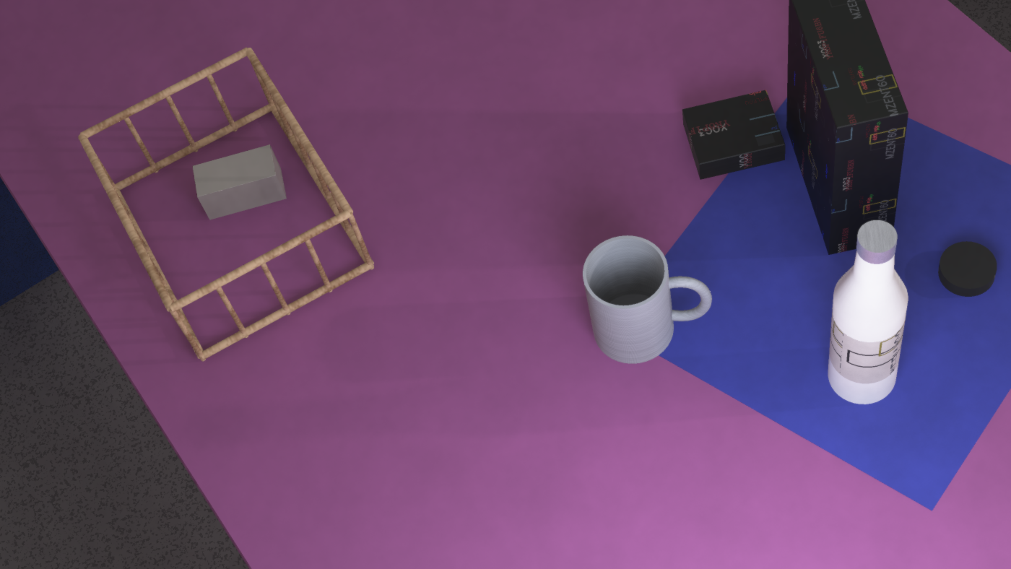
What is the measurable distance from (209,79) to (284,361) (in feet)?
0.994

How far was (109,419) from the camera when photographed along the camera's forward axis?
239.0cm

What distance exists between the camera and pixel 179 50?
1.734 meters

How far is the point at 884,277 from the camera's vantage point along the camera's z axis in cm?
125.0

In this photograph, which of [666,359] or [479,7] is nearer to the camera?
[666,359]

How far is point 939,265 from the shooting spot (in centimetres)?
145.5

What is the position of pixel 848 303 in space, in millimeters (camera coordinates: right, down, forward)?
(279, 16, 1284)

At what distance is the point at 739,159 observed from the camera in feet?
5.031

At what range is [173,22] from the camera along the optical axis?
5.765 feet

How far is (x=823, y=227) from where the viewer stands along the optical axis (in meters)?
1.480

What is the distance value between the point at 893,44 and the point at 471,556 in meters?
0.677

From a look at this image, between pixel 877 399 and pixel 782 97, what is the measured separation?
0.350 metres

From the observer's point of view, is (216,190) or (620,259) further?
(216,190)

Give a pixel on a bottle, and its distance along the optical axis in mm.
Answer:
(868,319), 1282 mm

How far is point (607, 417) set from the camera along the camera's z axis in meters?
1.434

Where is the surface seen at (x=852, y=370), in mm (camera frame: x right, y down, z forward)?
(298, 74, 1357)

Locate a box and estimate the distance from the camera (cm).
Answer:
(734, 134), 153.9 cm

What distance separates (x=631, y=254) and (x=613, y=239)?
1.20 inches
